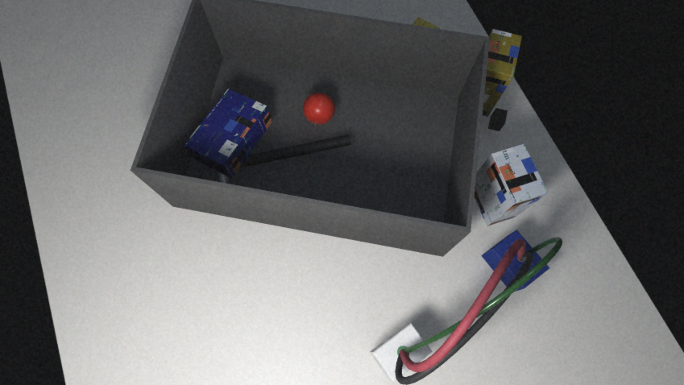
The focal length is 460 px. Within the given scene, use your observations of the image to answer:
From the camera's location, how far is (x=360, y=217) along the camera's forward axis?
2.690ft

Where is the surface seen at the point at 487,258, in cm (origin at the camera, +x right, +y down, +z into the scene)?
(30.4, 13.7, 96.1)

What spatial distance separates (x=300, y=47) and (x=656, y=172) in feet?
5.602

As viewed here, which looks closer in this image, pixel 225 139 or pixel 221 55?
pixel 225 139

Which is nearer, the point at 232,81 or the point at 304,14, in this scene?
the point at 304,14

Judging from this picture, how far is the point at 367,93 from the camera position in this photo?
3.637ft

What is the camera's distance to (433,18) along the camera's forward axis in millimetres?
1182

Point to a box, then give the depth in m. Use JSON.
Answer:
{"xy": [499, 66], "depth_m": 0.936}

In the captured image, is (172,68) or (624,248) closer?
(172,68)

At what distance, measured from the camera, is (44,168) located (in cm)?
104.5

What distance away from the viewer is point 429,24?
3.701 feet

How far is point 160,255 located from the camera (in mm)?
983

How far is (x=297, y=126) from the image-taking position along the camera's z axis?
1079 mm

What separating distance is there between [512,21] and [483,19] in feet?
0.453

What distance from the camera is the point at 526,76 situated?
2.098 m

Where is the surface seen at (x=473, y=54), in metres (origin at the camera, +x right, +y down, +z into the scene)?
(0.271, -0.285, 0.949)

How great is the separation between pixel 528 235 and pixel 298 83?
0.635 meters

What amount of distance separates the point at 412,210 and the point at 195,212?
479mm

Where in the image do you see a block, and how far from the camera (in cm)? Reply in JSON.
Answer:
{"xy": [497, 119], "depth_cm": 104.4}
